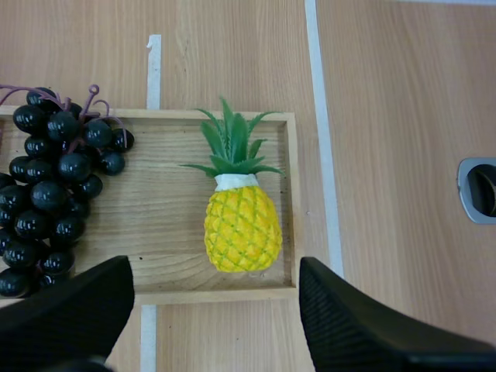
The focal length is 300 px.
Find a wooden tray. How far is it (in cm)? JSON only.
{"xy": [167, 208], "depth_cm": 26.0}
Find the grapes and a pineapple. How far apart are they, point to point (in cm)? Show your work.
Grapes: at (53, 186), depth ≈ 20.6 cm
Pineapple: at (240, 225), depth ≈ 20.6 cm
Difference in the image plane ≈ 13.1 cm
Depth difference = 20.6 - 20.6 = 0.0 cm
Distance = √(difference in the image plane² + depth difference²) = √(13.1² + 0.0²) = 13.1 cm
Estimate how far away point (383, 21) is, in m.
0.33
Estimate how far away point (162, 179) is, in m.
0.26
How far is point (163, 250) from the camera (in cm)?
25.3
